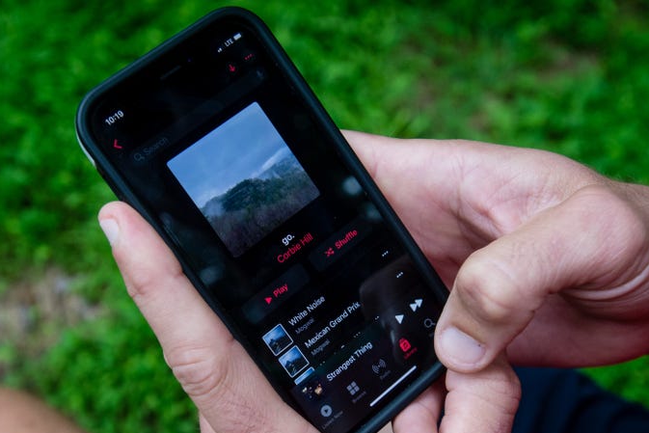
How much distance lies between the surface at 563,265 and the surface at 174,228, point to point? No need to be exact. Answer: ~5 inches.
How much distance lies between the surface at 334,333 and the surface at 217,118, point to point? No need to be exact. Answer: ~3 inches.
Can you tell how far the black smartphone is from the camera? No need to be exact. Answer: ~13 inches.
